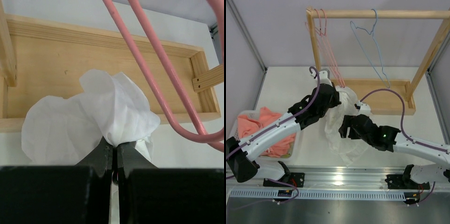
Prompt: Checking: how far is the white skirt @ (90, 116) from my camera right now? Don't use digits.
Response: Six inches.

Prompt: The spot at (0, 144) — depth? Don't use digits.
Response: Fourteen inches.

Prompt: So how far away from us is the spot at (64, 13) in this picture? Don't use digits.
Response: Nineteen inches.

